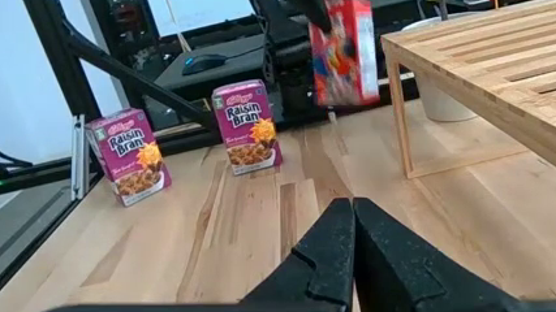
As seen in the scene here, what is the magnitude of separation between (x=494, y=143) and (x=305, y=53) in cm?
33.3

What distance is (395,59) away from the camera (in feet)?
1.36

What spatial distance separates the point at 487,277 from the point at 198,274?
0.27m

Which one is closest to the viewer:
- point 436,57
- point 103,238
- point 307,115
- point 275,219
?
point 436,57

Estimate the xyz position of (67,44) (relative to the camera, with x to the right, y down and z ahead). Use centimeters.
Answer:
(-35.2, -18.8, 73.2)

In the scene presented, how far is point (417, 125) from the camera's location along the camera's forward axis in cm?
63.9

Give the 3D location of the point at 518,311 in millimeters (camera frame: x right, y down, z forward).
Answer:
(21, 13, 35)

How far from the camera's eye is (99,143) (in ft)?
1.95

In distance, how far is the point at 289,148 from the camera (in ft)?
2.25

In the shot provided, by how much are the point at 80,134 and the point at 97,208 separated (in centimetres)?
15.6

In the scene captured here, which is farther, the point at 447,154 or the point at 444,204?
the point at 447,154

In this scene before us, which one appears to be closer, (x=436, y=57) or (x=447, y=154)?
(x=436, y=57)

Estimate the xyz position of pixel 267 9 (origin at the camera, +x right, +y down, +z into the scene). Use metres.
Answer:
(-0.016, -0.251, 0.719)

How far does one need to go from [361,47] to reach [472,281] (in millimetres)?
478

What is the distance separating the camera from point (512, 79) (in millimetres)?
227

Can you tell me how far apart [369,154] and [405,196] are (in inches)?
5.49

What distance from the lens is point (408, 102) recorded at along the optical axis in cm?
74.5

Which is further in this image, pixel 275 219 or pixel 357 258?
pixel 275 219

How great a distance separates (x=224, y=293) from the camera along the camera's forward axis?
1.284 feet

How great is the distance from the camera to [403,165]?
49.8 centimetres

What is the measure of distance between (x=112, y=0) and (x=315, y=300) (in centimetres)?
425.1

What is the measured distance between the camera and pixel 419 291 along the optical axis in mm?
60

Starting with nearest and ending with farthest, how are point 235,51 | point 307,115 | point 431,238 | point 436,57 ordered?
point 436,57 → point 431,238 → point 307,115 → point 235,51
